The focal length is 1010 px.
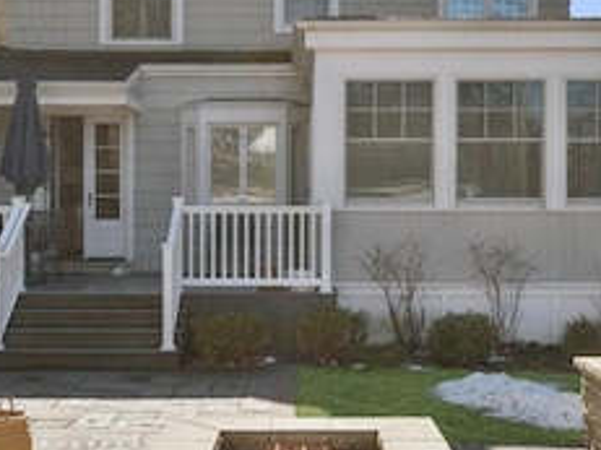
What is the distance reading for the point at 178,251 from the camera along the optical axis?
38.1 feet

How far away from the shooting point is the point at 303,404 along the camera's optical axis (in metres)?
9.15

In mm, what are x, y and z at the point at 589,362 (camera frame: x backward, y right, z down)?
(-7656, 2167, 1035)

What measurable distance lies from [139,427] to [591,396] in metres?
3.51

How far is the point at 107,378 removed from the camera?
34.2 feet

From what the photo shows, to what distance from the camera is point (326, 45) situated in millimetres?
12303

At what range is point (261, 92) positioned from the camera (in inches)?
586

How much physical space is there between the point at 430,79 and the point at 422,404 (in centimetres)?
475

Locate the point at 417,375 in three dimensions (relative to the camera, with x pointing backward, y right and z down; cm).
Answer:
(-1073, 123, 159)

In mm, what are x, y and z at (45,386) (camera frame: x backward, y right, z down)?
(-9891, -2509, 1585)

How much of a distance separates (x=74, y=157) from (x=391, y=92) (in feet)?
18.9

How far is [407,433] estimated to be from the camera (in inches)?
223

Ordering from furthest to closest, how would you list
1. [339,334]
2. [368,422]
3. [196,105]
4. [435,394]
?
[196,105] > [339,334] > [435,394] > [368,422]

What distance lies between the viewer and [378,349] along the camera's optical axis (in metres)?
12.0

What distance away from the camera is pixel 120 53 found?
16.0 m

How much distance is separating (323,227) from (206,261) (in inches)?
58.5

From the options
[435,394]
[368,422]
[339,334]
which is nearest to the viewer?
[368,422]

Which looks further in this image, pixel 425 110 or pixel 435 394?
pixel 425 110

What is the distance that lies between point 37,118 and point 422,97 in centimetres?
492

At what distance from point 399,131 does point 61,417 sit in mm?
5897

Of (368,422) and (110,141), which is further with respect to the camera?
(110,141)

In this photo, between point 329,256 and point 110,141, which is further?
point 110,141

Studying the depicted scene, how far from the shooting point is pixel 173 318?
11.2 meters
